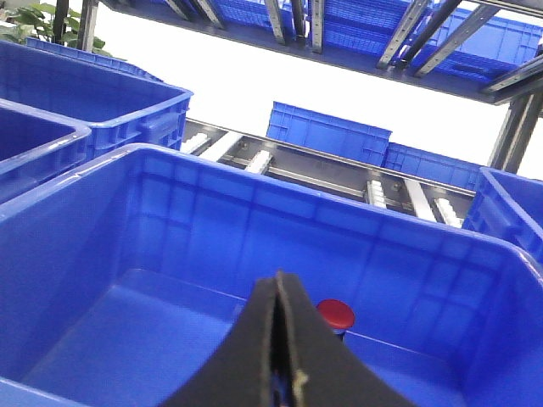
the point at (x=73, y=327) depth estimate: 408 millimetres
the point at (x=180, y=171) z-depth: 458 millimetres
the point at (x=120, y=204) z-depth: 444 millimetres
